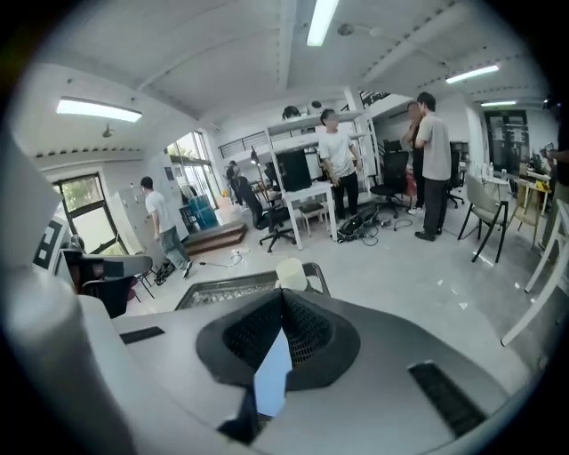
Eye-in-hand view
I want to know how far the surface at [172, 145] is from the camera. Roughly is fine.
Its depth is about 12 ft.

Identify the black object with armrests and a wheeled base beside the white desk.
An office chair

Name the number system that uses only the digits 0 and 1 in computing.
Binary

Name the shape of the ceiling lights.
Long and rectangular

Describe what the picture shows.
A fisheye view from a gripper shows a bright workshop-like room with several people standing or walking among desks, chairs and shelves, with a tray and a pale cup-like object just ahead.

